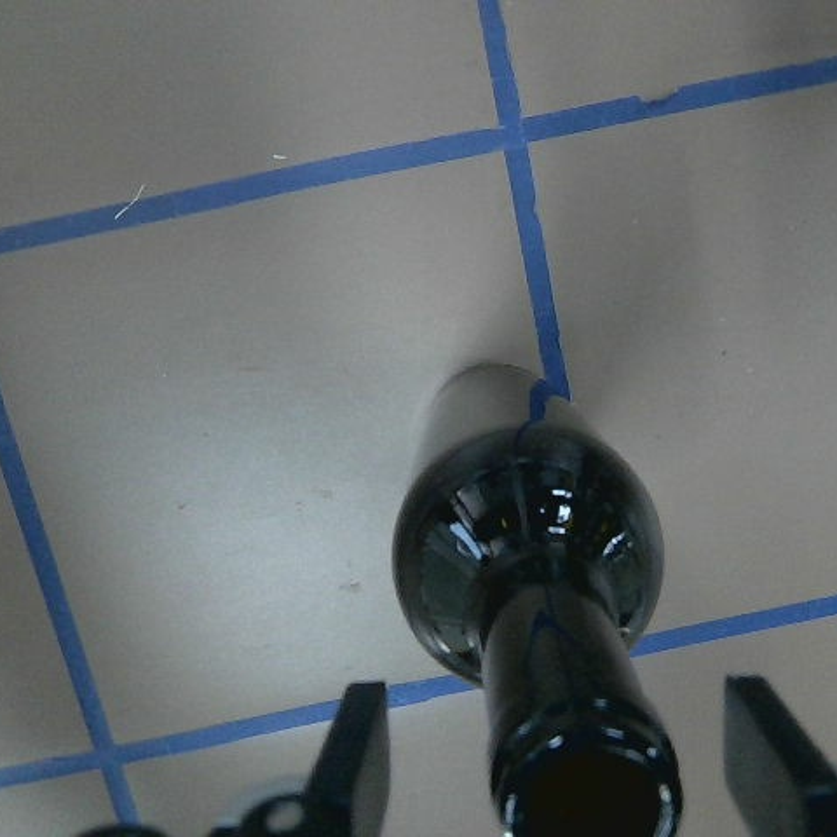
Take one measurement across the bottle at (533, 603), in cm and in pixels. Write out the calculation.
True size: about 6.4 cm
Opposite edges: (404, 614), (658, 594)
Size in pixels = sqrt((658 - 404)^2 + (614 - 594)^2) = 255 px
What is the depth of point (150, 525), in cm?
35.9
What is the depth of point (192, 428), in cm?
35.1
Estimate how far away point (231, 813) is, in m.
0.390
